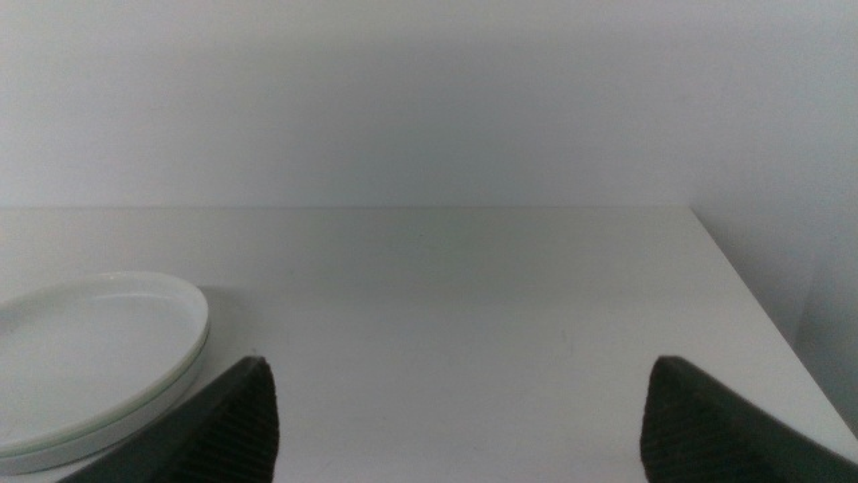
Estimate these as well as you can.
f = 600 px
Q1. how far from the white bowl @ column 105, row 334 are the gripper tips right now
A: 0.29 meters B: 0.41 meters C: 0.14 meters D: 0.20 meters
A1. B

